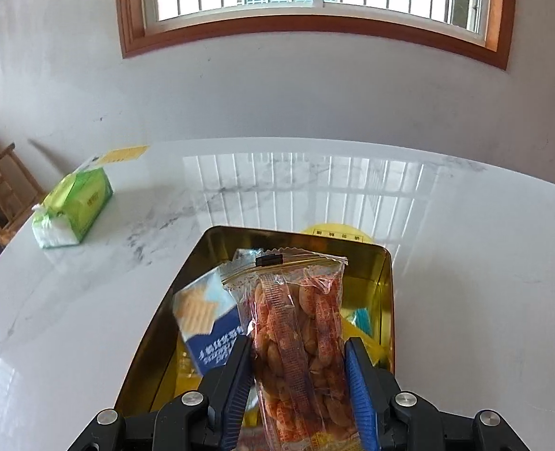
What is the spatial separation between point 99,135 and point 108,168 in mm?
828

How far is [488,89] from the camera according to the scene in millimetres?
862

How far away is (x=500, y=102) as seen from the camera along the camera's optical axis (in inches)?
34.53

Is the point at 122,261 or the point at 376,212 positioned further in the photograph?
the point at 376,212

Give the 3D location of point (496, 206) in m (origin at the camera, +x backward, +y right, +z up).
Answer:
(-0.388, 0.365, 0.047)

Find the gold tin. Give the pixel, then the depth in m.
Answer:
[383,278], 0.238 m

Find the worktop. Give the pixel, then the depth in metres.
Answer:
[485, 250], 0.308 metres

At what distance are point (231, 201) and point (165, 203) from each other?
0.339 ft

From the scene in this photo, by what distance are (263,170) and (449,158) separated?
380 mm

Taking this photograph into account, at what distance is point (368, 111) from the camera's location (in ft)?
3.37

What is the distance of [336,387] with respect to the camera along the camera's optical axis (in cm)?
10.0

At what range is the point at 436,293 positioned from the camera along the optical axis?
26.2 centimetres

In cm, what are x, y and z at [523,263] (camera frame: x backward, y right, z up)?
(-28.5, 33.1, -3.7)

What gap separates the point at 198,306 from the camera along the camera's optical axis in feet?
0.68

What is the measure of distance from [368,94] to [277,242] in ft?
3.10

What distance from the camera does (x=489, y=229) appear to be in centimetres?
34.1

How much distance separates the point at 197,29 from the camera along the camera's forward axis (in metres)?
0.87

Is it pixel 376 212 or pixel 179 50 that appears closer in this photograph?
pixel 376 212

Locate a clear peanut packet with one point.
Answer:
(301,353)

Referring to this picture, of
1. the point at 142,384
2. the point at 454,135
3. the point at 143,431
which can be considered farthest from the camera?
the point at 454,135
